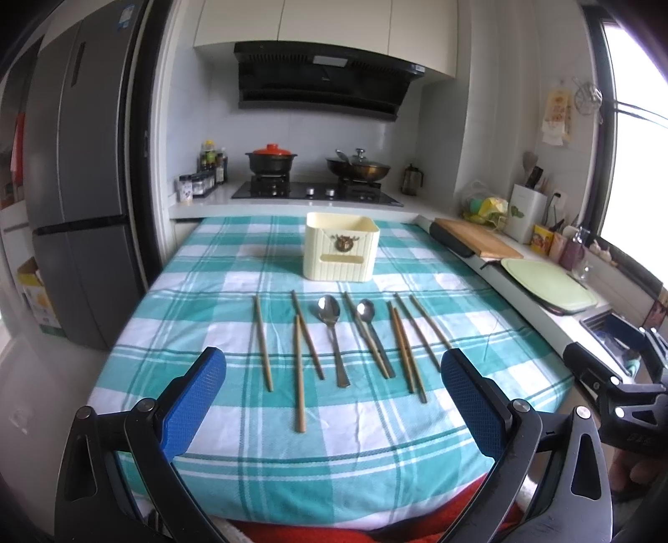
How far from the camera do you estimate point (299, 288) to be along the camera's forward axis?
55.4cm

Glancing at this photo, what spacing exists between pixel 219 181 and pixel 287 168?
405mm

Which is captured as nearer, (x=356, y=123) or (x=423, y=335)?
(x=423, y=335)

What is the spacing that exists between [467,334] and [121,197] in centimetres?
118.7

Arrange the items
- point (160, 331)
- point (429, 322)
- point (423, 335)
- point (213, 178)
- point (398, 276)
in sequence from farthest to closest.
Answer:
point (213, 178) > point (398, 276) > point (429, 322) > point (423, 335) > point (160, 331)

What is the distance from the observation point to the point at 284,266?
0.633 meters

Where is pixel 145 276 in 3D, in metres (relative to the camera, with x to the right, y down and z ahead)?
(-0.790, 0.000, 0.885)

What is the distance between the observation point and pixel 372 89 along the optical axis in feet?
3.576

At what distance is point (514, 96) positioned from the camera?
0.755m

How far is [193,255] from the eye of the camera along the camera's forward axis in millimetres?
638

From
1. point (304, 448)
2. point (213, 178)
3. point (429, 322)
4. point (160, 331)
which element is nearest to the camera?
point (304, 448)

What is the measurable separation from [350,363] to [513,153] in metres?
1.169

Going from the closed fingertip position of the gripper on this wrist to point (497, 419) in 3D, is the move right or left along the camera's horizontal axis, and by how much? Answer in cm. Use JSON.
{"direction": "right", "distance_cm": 5.3}

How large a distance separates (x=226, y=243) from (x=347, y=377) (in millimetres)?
559

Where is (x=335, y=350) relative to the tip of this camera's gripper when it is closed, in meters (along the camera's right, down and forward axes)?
(0.007, 0.083, 0.271)

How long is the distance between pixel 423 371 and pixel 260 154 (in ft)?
3.492

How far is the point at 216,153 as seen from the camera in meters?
1.168

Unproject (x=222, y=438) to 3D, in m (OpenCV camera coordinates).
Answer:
(-0.129, 0.191, 0.241)

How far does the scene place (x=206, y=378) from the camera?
9.0 centimetres

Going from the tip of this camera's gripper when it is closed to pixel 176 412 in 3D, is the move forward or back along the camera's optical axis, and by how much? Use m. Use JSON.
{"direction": "back", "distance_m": 0.066}

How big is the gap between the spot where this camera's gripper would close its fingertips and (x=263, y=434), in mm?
215

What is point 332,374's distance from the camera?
1.181 ft

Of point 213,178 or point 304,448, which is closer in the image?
point 304,448

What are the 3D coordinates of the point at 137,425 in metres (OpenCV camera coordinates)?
(-0.060, 0.046, 0.052)

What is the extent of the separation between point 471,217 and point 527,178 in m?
0.384

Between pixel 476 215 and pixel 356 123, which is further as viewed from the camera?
pixel 356 123

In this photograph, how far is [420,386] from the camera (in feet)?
1.132
